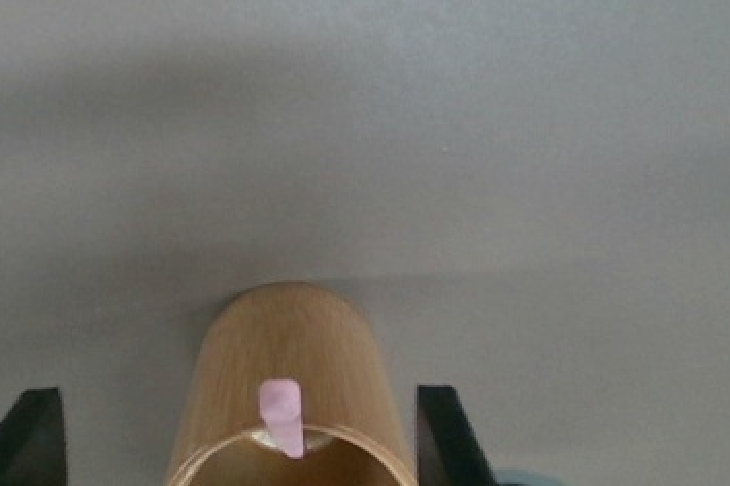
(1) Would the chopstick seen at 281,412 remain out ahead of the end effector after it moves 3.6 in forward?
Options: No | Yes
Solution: No
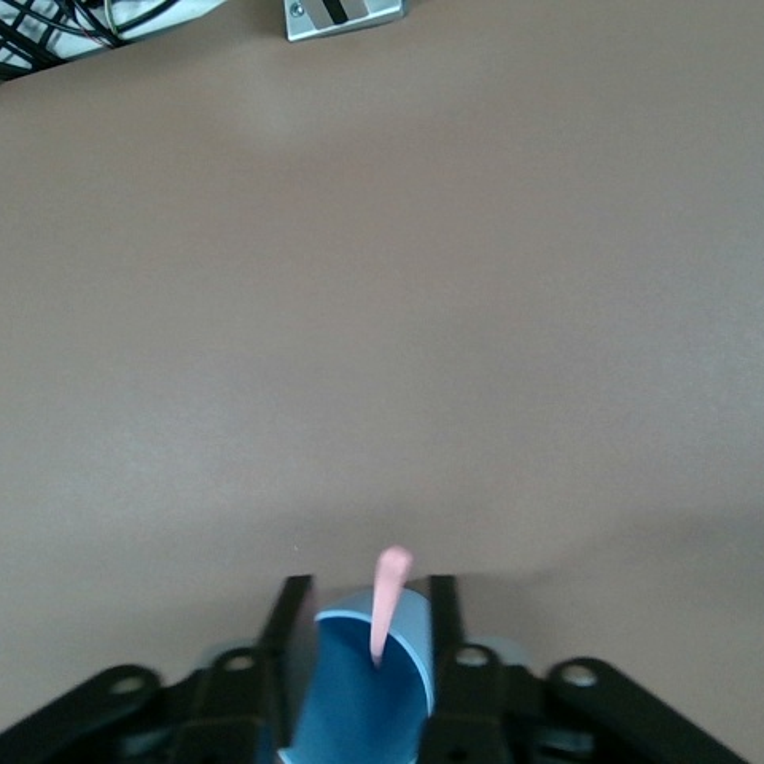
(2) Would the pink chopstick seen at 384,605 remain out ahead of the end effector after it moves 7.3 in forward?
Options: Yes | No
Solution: No
